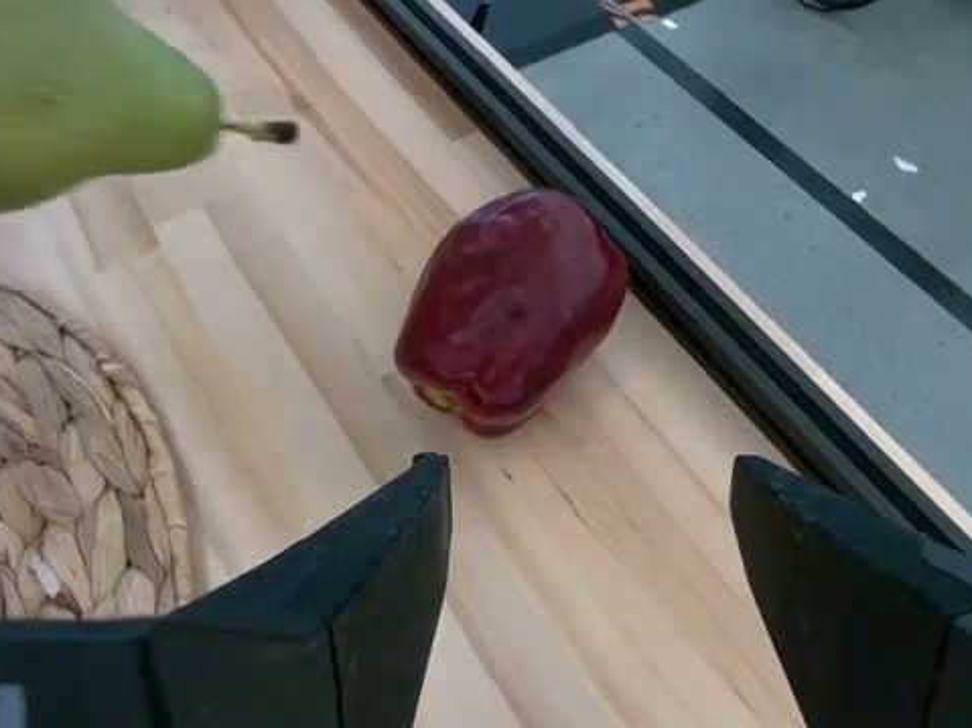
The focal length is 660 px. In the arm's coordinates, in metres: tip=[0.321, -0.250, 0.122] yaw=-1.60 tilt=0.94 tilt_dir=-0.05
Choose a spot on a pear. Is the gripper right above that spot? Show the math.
Pear: at (49, 98)
Going straight down, the gripper lands at: (561, 631)
Gap right in the picture ≈ -0.136 m
Gap up in the picture ≈ 0.103 m
Picture right, in the arm's axes = (cos(yaw), sin(yaw)) = (cos(-1.60), sin(-1.60)) = (-0.029, -1.000)
Picture up, in the arm's axes = (-sin(yaw), cos(yaw)) = (1.000, -0.029)
Move = gap right * picture right + gap up * picture up = -0.136 * (-0.029, -1.000) + 0.103 * (1.000, -0.029) = (0.107, 0.133) m
Goal = tip + move = (0.321, -0.250) + (0.107, 0.133) = (0.428, -0.117) m
Distance to move = sqrt(0.107^2 + 0.133^2) = 0.171 m
Lined up (within 0.02 m)? 0.171 >= 0.02, so no
